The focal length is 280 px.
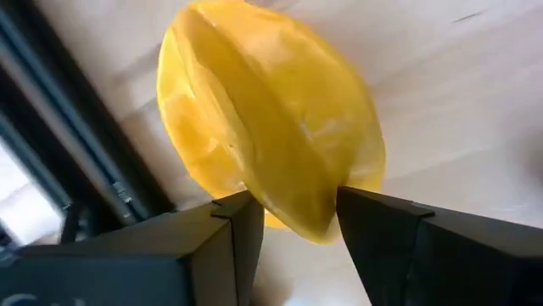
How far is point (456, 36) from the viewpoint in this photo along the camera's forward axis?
0.424 feet

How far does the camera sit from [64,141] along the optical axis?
18.8 centimetres

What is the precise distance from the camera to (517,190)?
0.474 ft

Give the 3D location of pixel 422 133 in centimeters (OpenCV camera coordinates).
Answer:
(7.9, -1.2, 14.6)

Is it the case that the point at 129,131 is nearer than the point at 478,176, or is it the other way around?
the point at 478,176

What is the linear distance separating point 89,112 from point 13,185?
117 mm

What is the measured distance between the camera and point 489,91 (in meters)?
0.133

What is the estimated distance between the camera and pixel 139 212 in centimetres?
19.0

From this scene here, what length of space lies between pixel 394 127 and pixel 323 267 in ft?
0.348

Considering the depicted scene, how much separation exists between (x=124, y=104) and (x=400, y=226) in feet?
0.590

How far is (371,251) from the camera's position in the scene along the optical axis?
85 mm

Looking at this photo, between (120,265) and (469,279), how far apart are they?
60mm

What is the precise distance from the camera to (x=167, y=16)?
154 mm

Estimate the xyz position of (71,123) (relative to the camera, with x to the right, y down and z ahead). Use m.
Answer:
(-0.135, -0.022, 0.181)

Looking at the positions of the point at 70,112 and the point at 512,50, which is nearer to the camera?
the point at 512,50

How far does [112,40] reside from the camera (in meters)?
0.167

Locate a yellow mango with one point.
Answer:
[267,115]
